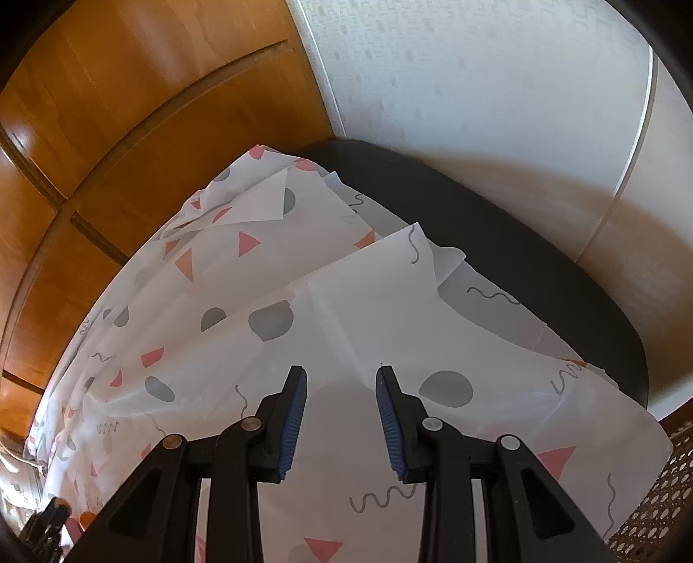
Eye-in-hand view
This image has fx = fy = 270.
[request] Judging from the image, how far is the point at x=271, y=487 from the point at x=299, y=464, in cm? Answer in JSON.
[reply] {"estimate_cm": 3.1}
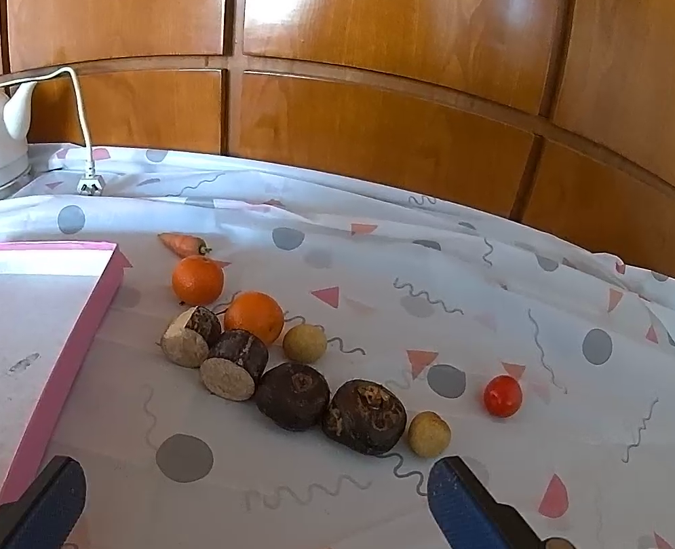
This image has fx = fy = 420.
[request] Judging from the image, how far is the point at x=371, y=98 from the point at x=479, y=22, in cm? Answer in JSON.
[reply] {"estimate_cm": 17.0}
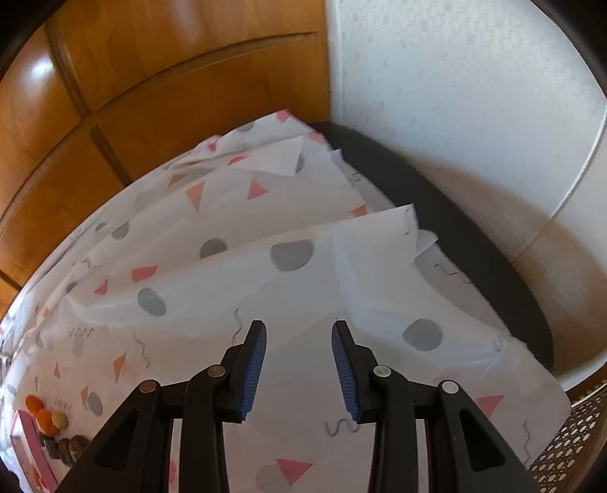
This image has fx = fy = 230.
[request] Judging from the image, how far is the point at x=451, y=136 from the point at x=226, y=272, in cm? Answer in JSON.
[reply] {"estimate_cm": 30.7}
